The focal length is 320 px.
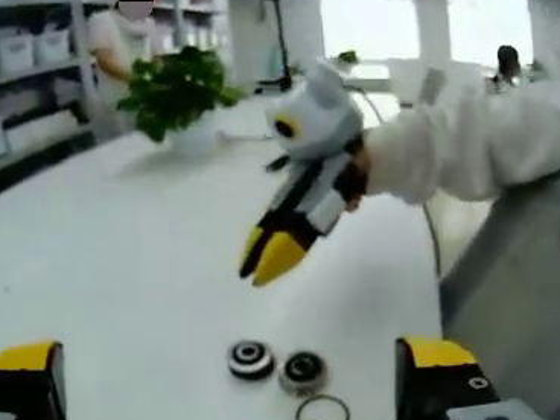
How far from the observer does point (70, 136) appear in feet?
6.961

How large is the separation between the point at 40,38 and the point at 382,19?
4.665m

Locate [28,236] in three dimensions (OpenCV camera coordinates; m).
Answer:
(-0.510, 0.063, 0.515)

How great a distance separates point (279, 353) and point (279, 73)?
2.140m

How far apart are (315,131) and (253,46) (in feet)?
16.225

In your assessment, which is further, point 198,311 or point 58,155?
point 58,155

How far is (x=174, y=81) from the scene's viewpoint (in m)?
0.757

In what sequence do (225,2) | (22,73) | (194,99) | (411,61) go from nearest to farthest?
(194,99) < (22,73) < (225,2) < (411,61)

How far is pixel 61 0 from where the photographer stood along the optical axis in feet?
5.308

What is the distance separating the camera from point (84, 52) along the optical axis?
6.278 ft

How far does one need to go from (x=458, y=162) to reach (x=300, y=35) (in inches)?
205.57

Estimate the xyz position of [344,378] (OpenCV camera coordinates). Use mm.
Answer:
(64, 153, 266)

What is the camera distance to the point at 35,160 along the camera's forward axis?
207.5 centimetres

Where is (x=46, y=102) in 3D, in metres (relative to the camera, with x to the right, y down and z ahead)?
(-2.006, -0.938, 2.167)

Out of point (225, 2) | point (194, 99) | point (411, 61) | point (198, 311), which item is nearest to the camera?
point (198, 311)

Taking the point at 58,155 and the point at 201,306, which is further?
the point at 58,155

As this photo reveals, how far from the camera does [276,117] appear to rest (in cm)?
28.1

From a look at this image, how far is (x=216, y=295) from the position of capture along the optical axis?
37.7cm

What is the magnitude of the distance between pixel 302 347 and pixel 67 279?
0.350 metres

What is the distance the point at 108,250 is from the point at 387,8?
17.456 feet

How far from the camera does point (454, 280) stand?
35.6 centimetres

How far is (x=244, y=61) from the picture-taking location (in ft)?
15.014

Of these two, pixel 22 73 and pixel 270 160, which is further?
pixel 22 73
